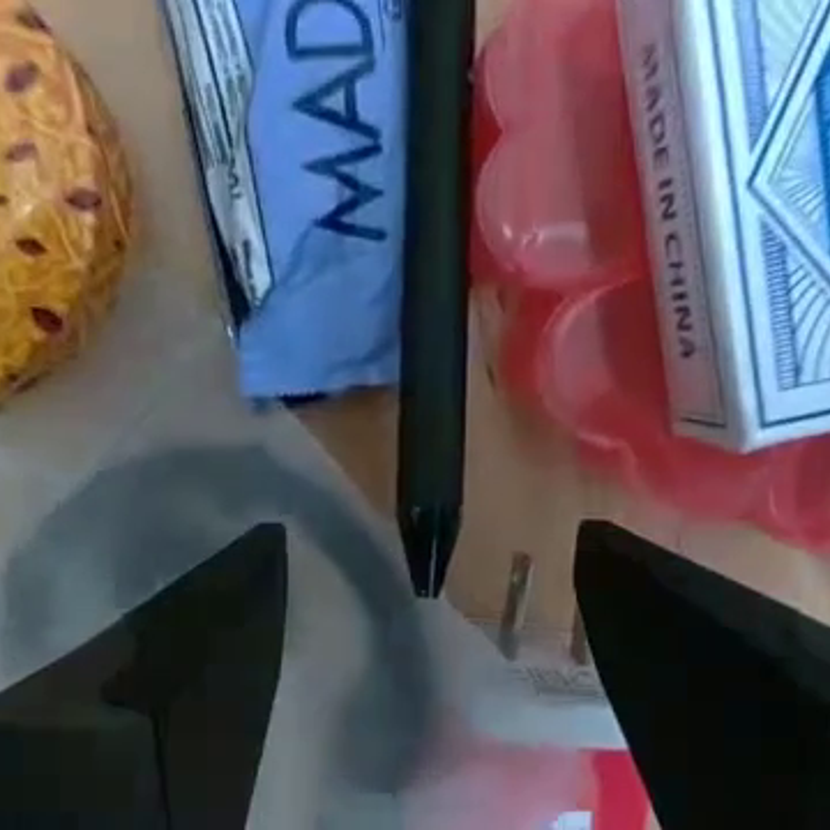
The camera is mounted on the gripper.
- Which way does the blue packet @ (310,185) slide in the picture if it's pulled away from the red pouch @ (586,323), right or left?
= left
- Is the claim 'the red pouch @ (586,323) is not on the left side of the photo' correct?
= yes
